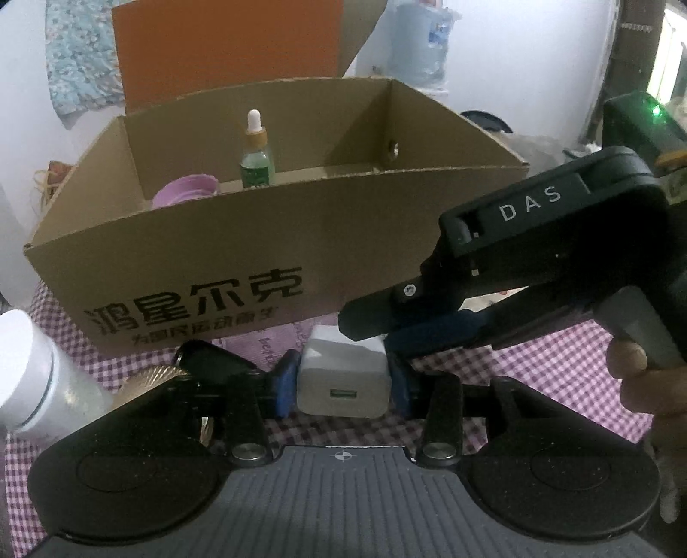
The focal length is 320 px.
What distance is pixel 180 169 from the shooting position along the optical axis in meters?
0.301

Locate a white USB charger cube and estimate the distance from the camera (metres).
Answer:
(343, 382), 0.129 metres

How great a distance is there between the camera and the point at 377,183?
0.152 metres

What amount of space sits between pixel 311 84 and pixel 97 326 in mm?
293

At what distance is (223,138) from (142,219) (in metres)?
0.216

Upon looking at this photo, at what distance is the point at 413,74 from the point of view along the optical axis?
1126mm

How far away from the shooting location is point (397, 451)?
6.3cm

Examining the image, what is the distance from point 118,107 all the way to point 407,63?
3.918ft

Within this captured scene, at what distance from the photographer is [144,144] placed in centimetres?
26.5

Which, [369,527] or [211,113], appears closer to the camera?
[369,527]

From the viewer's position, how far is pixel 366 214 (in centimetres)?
16.6

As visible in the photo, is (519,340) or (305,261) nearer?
(519,340)

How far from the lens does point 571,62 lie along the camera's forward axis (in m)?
1.473

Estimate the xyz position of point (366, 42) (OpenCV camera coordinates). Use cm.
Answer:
(9.6, -104.9, 112.3)

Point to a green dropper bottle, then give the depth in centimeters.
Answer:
[256,154], 25.9 centimeters

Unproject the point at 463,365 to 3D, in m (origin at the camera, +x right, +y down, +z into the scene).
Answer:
(0.080, 0.056, 0.203)

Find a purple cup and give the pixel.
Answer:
(184, 195)

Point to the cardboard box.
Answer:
[275,240]

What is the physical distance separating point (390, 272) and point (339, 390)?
10.1 centimetres

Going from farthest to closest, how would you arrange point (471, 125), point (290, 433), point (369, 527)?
point (471, 125) > point (290, 433) > point (369, 527)

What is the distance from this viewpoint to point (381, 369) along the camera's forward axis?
129mm

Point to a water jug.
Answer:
(423, 43)

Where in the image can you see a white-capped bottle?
[30,373]
